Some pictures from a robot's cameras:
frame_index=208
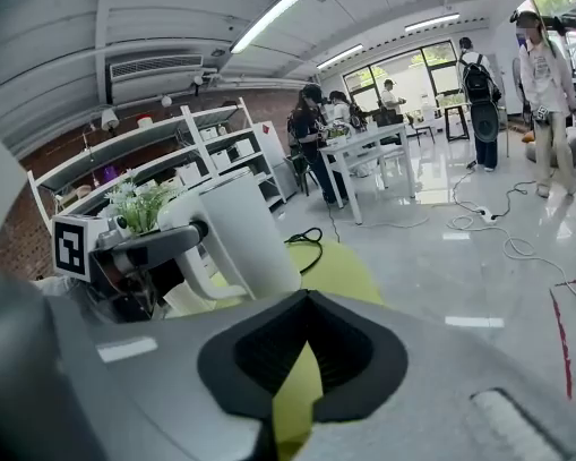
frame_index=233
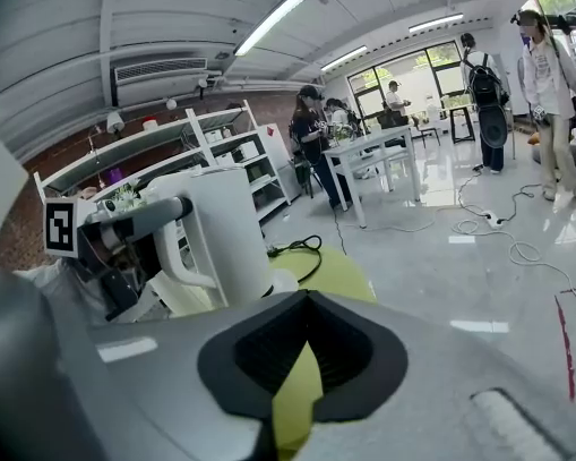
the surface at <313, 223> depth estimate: 6.7 feet
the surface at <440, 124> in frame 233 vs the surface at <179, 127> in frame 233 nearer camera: the surface at <179, 127> in frame 233
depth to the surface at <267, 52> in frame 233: 7.1 feet
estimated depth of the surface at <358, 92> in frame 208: 11.5 feet
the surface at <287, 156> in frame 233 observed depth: 9.7 feet
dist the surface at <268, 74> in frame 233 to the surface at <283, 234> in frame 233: 12.3 feet
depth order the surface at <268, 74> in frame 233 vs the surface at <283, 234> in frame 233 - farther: the surface at <268, 74> in frame 233
